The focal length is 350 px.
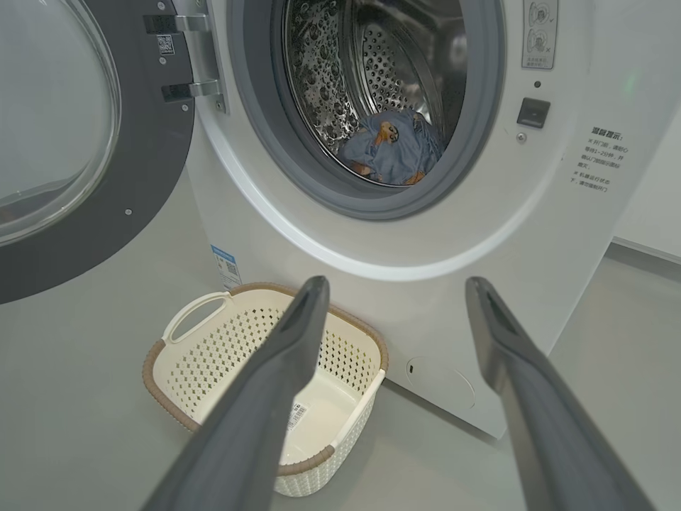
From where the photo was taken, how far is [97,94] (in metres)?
0.404

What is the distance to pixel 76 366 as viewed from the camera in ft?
2.086

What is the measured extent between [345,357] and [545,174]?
39.0 centimetres

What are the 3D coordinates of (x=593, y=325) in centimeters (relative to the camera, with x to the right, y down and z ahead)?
(54.4, 14.8, 66.7)

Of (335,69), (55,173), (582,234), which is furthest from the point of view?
(335,69)

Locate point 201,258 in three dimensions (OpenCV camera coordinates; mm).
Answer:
(-342, 9, 898)

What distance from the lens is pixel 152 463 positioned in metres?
0.492

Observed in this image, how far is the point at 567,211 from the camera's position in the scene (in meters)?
0.284

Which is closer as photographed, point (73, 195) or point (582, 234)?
point (582, 234)

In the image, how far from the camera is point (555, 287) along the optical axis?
1.049ft

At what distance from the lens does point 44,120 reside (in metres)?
0.393

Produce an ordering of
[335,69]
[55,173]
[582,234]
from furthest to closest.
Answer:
[335,69] → [55,173] → [582,234]

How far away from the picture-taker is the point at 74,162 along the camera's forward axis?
0.420m

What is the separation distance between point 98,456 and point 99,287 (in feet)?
1.394

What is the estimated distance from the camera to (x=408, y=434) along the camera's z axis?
0.512m

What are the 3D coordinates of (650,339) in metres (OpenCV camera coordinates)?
(0.653, 0.174, 0.628)

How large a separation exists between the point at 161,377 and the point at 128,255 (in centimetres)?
54.7

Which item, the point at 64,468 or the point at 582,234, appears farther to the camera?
the point at 64,468

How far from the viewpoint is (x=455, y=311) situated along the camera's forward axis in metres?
0.407

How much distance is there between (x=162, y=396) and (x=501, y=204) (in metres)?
0.438

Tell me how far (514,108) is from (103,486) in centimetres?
66.8

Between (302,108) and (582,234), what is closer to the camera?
(582,234)

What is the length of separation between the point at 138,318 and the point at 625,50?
83.7cm
